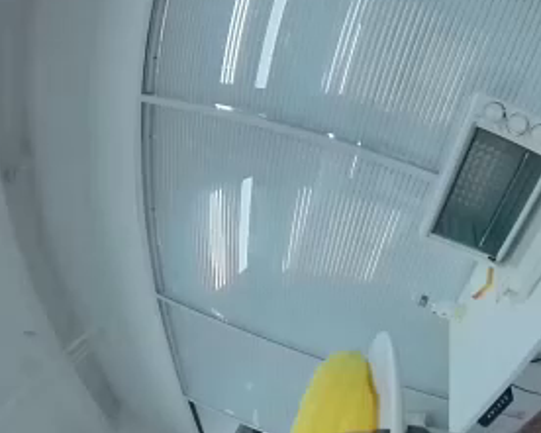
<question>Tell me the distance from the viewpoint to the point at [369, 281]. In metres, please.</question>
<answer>1.180</answer>
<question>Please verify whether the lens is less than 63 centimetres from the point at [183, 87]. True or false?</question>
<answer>false</answer>
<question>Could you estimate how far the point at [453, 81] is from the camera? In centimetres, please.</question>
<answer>80.9</answer>
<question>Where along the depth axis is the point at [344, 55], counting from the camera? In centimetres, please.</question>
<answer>96.3</answer>
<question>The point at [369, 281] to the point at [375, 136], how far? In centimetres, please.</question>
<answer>59.1</answer>
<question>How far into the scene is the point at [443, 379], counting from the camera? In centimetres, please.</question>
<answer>116.1</answer>
